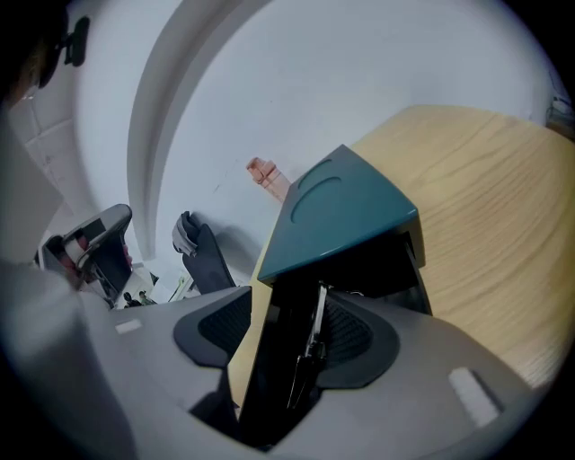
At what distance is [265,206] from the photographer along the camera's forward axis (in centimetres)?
64.4

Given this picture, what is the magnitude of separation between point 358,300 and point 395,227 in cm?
4.8

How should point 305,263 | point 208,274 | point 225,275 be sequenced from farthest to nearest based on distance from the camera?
point 208,274 → point 225,275 → point 305,263

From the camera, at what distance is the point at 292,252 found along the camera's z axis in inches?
5.02

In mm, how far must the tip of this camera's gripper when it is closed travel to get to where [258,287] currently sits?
184

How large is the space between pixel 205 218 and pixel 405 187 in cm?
93.9

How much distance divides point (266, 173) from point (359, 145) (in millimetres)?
298

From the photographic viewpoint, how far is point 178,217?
0.847 m

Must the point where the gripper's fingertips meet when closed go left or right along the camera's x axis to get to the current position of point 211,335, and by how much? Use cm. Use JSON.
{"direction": "left", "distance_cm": 3.1}

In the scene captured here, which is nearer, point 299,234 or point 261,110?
point 299,234

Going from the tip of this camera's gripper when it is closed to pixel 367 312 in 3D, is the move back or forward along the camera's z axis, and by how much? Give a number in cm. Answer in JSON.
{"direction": "back", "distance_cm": 5.5}

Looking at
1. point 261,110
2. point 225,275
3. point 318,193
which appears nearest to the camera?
point 318,193

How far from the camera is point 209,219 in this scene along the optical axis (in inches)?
30.87

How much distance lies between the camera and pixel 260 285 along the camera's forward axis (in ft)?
0.863

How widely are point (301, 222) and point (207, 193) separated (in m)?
0.703

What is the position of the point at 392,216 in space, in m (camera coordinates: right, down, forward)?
(0.064, -0.006, 0.071)

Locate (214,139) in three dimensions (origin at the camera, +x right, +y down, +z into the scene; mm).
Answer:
(-310, -368, 474)

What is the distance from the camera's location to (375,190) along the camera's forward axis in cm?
9.6

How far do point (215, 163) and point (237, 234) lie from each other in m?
0.430

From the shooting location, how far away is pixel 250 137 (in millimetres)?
453

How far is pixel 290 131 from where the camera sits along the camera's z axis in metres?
0.420

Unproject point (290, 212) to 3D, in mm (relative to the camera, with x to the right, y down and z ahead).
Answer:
(4, -21, 198)

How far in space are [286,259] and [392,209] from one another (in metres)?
0.096

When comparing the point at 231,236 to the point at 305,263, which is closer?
the point at 305,263

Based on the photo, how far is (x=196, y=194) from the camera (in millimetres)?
678

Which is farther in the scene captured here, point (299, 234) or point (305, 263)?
point (299, 234)

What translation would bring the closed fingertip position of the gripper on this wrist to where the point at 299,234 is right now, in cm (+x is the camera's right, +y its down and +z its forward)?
(1.9, -4.5, 3.1)
